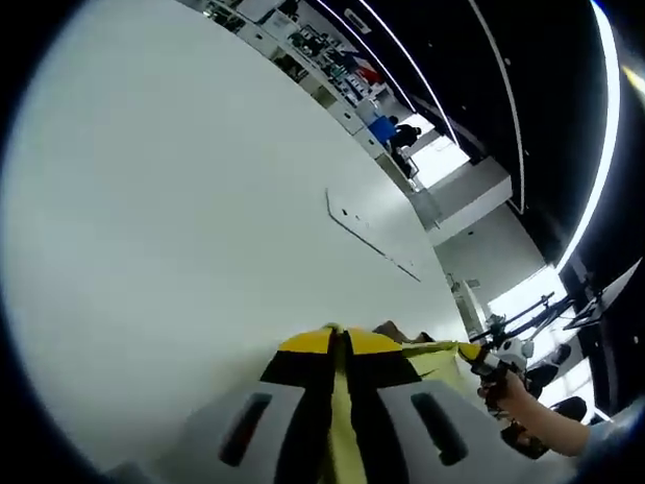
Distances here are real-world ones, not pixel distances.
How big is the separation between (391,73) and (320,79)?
4.512m

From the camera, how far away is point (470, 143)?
3943mm

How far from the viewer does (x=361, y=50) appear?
4215 millimetres

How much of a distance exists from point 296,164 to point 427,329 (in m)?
0.333

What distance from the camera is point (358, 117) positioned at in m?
2.007

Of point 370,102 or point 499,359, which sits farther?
point 370,102

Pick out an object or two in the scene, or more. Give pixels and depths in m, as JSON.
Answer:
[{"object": "broad white table", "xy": [181, 232], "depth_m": 0.109}]

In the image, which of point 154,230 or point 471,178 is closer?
point 154,230

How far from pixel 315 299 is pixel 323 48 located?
16.113 feet

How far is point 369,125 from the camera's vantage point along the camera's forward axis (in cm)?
211.6

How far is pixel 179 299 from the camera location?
0.091 metres

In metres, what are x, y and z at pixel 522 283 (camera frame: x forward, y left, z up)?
(2.959, -3.959, -0.863)

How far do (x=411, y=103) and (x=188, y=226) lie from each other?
7.142 m

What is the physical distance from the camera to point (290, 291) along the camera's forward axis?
15.4cm

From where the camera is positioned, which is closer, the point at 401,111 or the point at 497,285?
the point at 497,285

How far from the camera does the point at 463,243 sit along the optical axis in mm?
4100

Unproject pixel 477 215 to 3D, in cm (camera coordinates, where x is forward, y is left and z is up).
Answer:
(346.3, -299.1, 50.5)

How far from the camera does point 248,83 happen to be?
29.6cm
